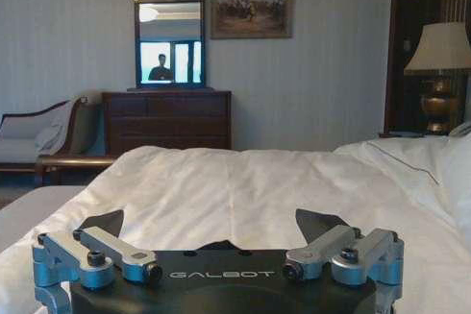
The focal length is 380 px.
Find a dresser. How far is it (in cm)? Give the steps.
Pixel: (161, 118)
Edges: (104, 124), (230, 116)
Apparent span = sqrt((230 - 104)^2 + (124 - 116)^2) = 126 px
Real span: about 112.5 cm
Distance from the camera = focal length * real span / apparent span = 380 * 112.5 / 126 = 339.3 cm
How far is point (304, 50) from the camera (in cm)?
371.3
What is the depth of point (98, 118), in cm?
364.1
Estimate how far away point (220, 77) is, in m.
3.785
